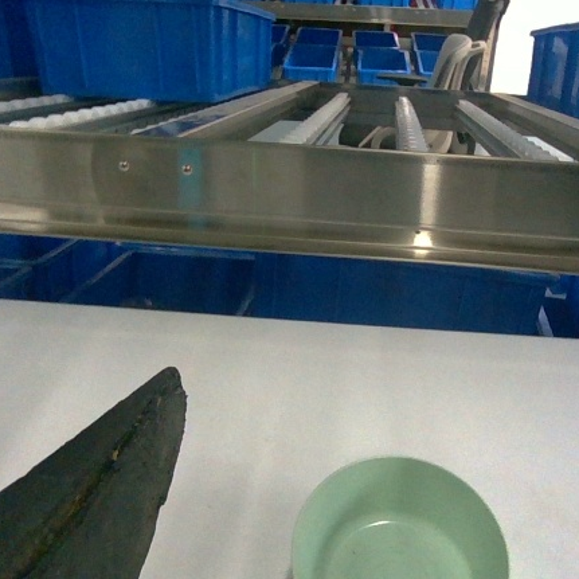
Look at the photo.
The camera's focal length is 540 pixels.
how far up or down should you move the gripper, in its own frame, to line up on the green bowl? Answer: A correction of 0.249 meters down.
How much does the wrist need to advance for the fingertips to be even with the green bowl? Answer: Around 0.140 meters to go.
